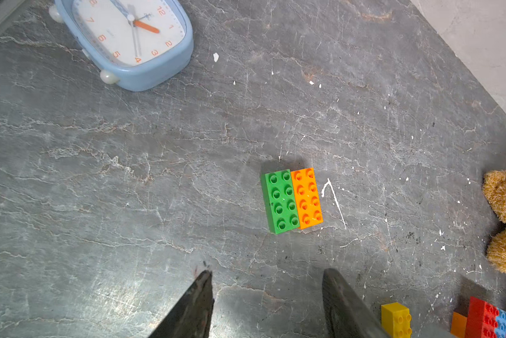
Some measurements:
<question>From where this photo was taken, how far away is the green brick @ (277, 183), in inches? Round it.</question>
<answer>9</answer>
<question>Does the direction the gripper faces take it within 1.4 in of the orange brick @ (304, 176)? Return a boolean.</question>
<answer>false</answer>
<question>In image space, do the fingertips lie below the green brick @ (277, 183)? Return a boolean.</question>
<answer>true</answer>
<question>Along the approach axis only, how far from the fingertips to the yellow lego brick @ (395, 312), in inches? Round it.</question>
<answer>4</answer>
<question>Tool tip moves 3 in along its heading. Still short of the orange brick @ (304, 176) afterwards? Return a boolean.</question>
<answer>true</answer>
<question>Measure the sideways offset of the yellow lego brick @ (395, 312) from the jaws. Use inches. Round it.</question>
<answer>7 right</answer>
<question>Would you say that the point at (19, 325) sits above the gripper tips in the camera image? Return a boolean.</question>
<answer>false</answer>
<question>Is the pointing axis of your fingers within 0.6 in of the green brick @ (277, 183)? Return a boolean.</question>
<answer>false</answer>
